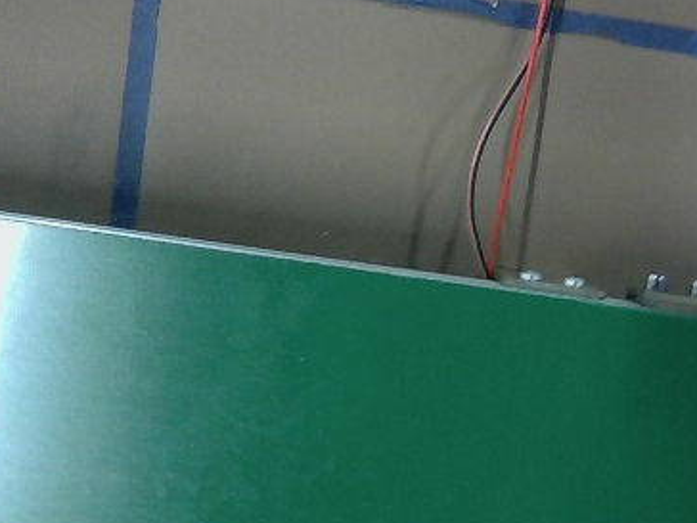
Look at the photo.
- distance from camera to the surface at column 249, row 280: 28.6cm
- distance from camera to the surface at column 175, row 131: 35.7cm
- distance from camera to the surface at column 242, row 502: 29.0cm
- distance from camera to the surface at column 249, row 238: 35.7cm
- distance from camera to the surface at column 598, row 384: 27.8cm
